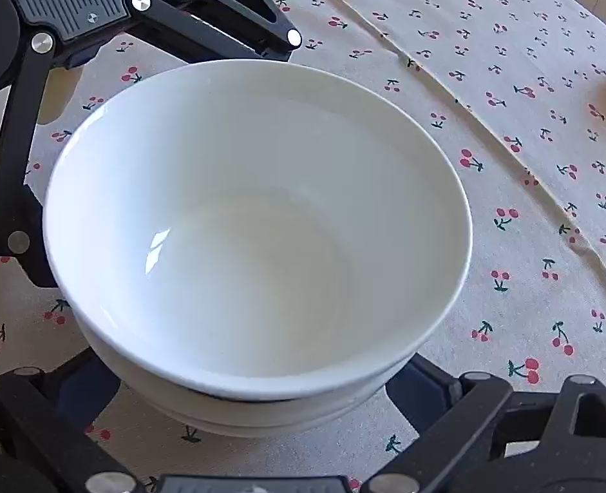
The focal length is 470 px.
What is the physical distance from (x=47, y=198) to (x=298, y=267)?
0.258 ft

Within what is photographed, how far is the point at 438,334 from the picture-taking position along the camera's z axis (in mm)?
206

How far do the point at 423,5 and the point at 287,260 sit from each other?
12.85 inches

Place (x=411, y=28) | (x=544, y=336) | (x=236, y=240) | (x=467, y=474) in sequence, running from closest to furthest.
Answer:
(x=467, y=474) → (x=236, y=240) → (x=544, y=336) → (x=411, y=28)

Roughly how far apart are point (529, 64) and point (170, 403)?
1.211 feet

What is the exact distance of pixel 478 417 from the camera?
0.078 m

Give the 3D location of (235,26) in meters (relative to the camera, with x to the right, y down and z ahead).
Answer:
(-0.026, -0.088, 0.178)

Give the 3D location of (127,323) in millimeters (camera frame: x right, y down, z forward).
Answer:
(-46, 21, 120)

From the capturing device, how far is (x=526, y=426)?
86 millimetres

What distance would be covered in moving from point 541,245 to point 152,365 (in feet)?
0.735

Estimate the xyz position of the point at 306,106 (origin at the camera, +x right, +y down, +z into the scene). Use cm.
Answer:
(0.2, -4.5, 14.9)

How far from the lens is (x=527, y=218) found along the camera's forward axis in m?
0.249

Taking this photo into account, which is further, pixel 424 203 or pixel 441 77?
pixel 441 77

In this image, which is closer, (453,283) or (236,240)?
(453,283)

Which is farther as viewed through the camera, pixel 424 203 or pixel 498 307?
pixel 498 307

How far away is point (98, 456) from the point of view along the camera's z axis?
0.199ft

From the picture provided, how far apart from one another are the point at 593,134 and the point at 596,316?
15.6 centimetres

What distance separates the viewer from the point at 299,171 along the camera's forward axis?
0.511 feet

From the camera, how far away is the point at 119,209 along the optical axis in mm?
129

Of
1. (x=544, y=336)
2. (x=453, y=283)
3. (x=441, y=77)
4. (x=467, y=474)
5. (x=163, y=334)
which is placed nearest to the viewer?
(x=467, y=474)

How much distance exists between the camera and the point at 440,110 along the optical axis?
0.961ft

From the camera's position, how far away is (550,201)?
25.2 centimetres

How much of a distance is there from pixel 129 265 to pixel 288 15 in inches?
11.03
